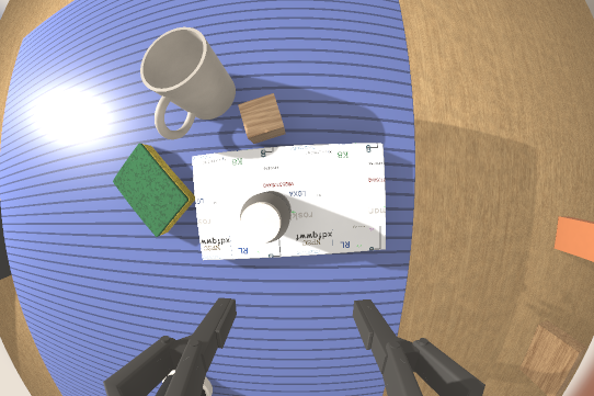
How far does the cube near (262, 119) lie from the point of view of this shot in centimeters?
24.1

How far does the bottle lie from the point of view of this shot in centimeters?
18.0

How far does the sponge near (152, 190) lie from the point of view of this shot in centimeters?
26.0

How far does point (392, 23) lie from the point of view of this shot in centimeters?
25.5

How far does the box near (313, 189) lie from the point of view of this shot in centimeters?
26.3

